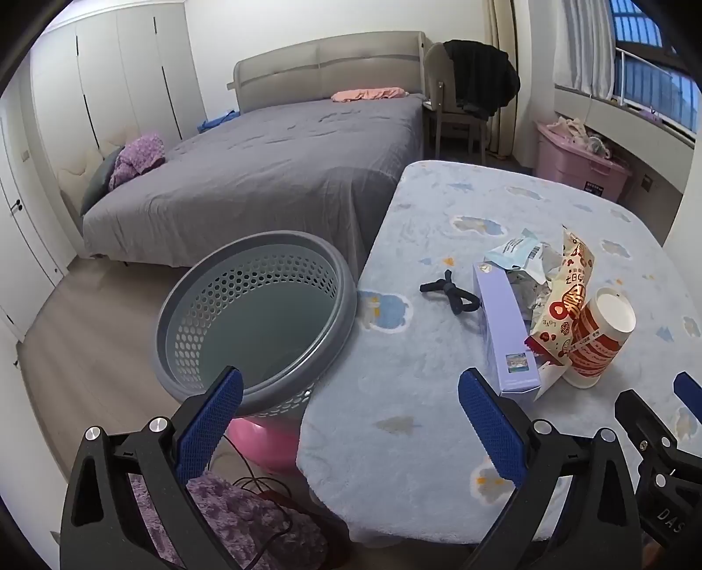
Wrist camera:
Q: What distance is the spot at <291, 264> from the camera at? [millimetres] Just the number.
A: 398
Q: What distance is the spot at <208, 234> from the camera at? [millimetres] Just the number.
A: 677
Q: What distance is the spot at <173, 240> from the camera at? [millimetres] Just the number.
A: 745
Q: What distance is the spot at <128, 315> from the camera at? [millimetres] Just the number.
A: 997
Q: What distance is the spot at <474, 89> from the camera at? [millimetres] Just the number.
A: 1009
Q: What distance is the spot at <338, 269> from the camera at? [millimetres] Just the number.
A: 294
